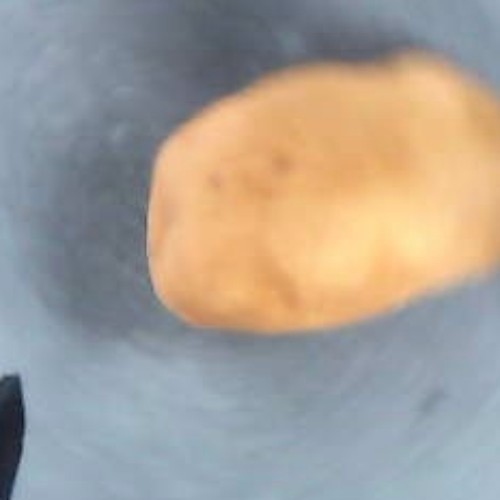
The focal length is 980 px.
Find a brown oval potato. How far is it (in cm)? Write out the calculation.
Location: (337, 192)
Edge pixels: (322, 62), (354, 319)
Span in pixels = √((354 - 322)² + (319 - 62)²) = 259 px
Physical span ≈ 6.0 cm
Distance from the camera = focal length × physical span / span in pixels = 980 × 6.0 / 259 = 22.7 cm
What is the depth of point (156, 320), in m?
0.272
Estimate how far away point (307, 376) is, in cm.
26.3
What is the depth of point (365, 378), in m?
0.260
